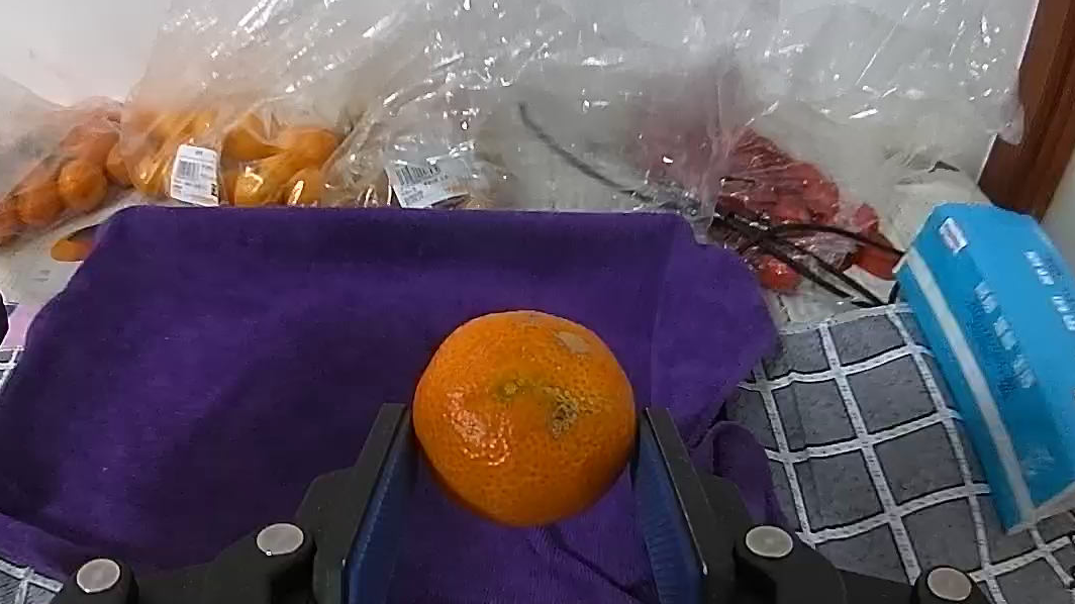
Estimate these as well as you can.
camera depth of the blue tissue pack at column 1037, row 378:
191 mm
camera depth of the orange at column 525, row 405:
103 mm
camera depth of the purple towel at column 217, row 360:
279 mm
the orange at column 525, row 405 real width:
40 mm
